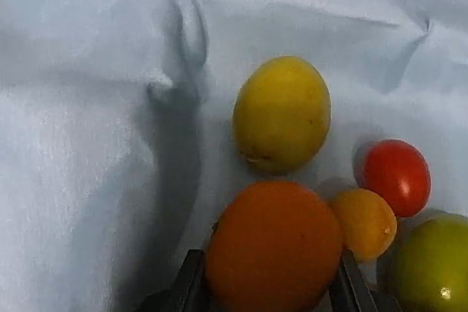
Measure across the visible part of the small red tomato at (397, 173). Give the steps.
Real span ≈ 2.8 cm
Edges: (369, 149), (427, 200)
Span in pixels = √((427 - 369)² + (200 - 149)²) = 77 px
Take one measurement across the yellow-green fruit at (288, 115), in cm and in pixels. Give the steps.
Real span ≈ 3.3 cm
Edges: (233, 115), (329, 115)
Span in pixels = 329 - 233 = 96 px
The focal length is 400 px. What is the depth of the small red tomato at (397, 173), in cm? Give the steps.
Depth = focal length × real span / span in pixels = 400 × 2.8 / 77 = 14.5 cm
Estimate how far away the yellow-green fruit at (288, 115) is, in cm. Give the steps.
Depth = focal length × real span / span in pixels = 400 × 3.3 / 96 = 13.8 cm
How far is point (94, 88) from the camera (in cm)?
11.3
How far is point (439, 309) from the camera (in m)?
0.111
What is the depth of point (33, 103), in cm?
10.9
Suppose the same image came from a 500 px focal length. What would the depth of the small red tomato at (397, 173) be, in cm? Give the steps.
Depth = focal length × real span / span in pixels = 500 × 2.8 / 77 = 18.2 cm
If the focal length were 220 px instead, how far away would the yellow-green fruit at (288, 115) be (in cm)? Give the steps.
Depth = focal length × real span / span in pixels = 220 × 3.3 / 96 = 7.6 cm
